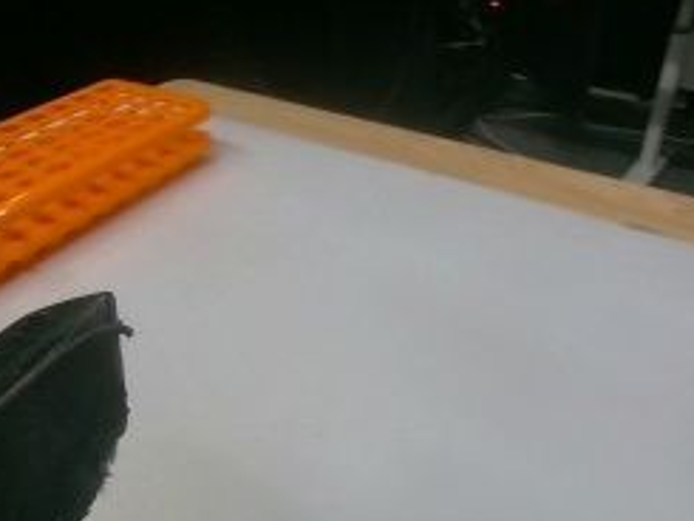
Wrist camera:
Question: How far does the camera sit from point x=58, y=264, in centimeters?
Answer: 40.4 cm

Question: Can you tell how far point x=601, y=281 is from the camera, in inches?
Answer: 14.1 in

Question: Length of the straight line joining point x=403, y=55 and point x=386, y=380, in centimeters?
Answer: 141.0 cm

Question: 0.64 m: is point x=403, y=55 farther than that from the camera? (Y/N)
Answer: Y

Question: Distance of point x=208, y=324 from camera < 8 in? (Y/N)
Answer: N

